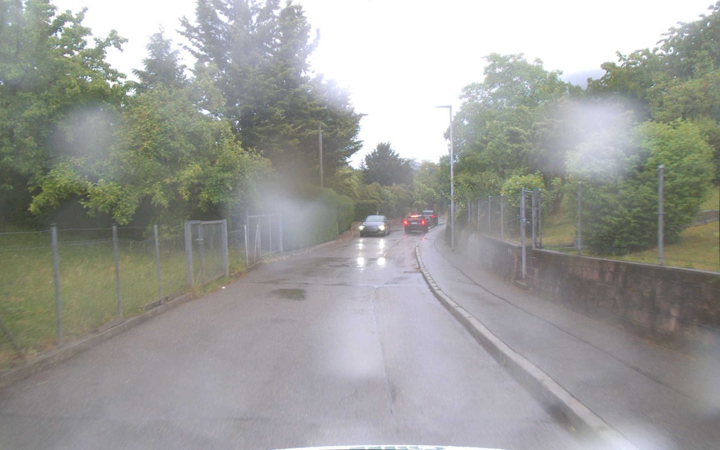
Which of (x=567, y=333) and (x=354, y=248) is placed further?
(x=354, y=248)

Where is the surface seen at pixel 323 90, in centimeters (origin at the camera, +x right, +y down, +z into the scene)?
(-280, -827, 4001)

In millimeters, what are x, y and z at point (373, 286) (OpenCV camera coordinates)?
(166, 1424, 13941)

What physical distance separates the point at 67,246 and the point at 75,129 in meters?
3.17

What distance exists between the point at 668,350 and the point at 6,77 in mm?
18551

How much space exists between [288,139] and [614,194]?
1198 inches

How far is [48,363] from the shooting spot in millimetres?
6025

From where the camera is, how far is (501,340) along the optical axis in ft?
23.7

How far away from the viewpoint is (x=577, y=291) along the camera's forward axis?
9.34 meters

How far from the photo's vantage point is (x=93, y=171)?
1720cm

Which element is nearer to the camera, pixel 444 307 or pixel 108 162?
pixel 444 307

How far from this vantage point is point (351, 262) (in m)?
19.3

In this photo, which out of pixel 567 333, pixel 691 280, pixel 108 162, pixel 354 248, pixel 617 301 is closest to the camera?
pixel 691 280

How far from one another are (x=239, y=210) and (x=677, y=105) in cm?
1704

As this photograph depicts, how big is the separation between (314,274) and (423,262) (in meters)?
4.34

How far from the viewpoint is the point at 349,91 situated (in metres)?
44.1

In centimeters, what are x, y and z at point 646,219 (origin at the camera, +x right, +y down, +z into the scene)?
(437, -2, 942)

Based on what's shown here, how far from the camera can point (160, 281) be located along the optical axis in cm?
1036

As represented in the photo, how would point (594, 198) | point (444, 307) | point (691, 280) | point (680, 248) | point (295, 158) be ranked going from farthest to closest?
point (295, 158) → point (444, 307) → point (594, 198) → point (680, 248) → point (691, 280)

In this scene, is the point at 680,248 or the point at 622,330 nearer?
the point at 622,330

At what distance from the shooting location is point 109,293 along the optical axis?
28.2 ft

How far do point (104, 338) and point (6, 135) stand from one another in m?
11.4

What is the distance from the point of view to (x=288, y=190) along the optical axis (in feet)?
77.6
